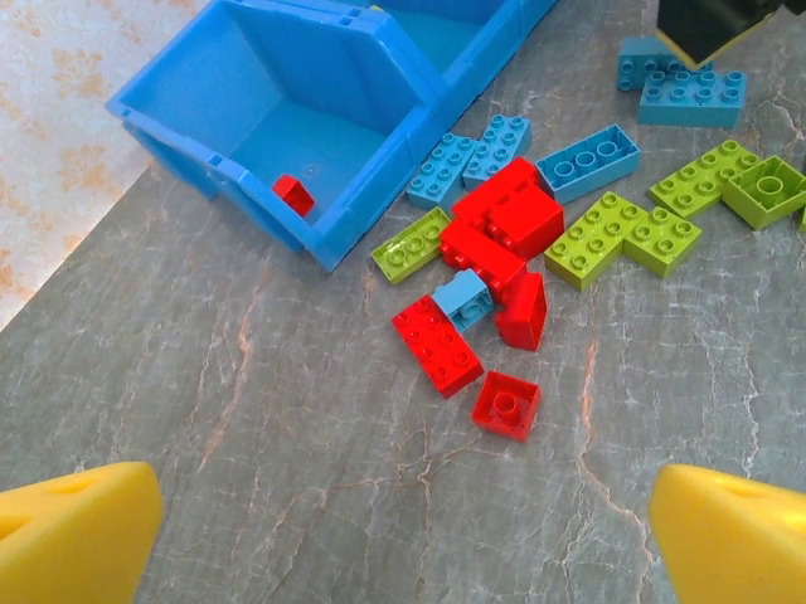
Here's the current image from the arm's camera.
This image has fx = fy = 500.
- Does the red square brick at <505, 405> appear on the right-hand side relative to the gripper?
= yes
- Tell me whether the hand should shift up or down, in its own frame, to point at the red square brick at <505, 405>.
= down
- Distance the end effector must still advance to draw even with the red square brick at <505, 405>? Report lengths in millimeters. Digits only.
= 169
